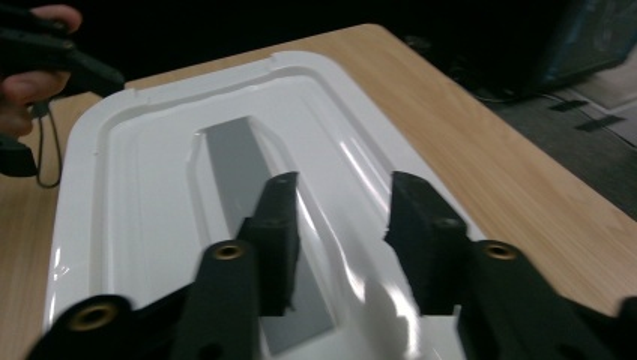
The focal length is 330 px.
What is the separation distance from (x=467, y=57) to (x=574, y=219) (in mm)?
1259

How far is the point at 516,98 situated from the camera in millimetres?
1340

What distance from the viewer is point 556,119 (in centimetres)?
132.5

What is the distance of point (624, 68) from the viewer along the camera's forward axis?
60.75 inches

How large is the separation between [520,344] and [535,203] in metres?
0.313

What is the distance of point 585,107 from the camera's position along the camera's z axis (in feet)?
4.498

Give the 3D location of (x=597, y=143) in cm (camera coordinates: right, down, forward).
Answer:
(106.4, -13.9, 123.2)

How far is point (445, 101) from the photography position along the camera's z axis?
0.412 meters

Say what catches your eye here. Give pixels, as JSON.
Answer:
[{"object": "lid", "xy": [149, 186]}, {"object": "grey handle", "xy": [239, 161]}]

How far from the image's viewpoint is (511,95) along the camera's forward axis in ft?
4.376

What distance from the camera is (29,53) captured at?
20.8 centimetres

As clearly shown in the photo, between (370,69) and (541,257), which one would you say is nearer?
(541,257)

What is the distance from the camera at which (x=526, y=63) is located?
1219 millimetres

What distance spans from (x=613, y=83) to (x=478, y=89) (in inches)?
26.07

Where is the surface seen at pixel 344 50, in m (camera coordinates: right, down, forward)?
(0.042, -0.202, 0.506)

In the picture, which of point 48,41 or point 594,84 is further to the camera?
point 594,84

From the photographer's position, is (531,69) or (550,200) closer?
(550,200)
